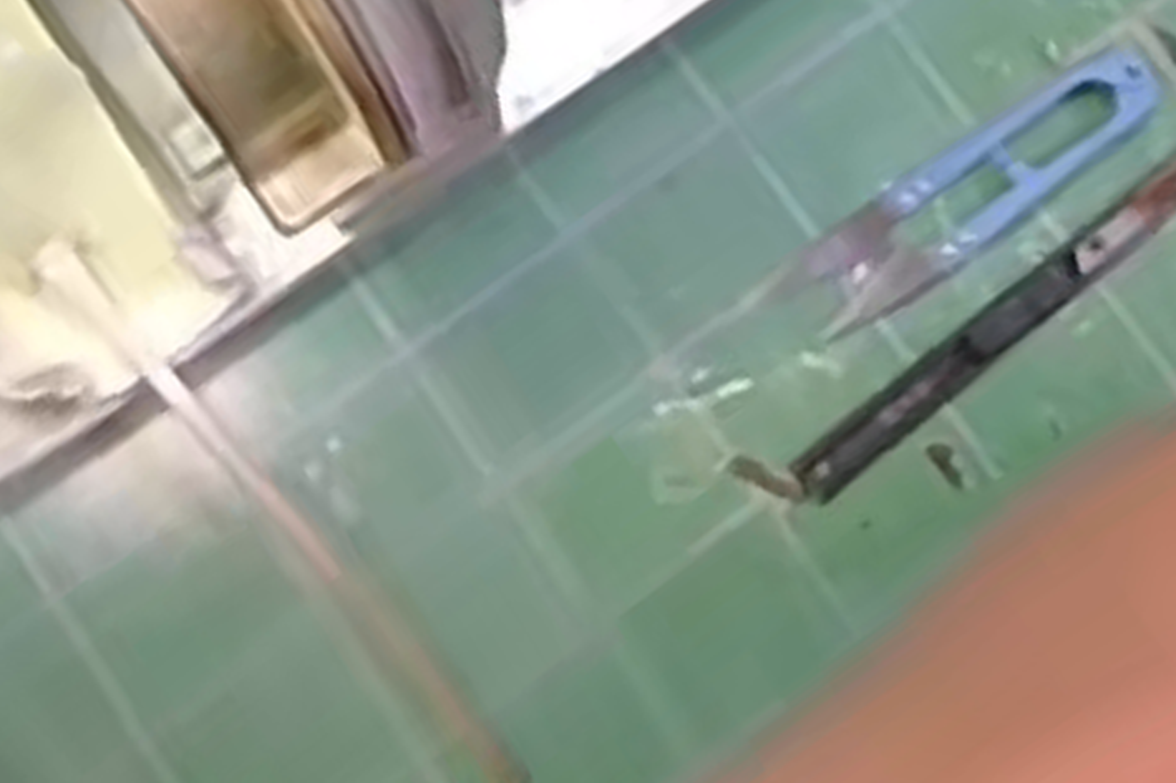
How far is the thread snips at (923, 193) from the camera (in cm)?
44.9
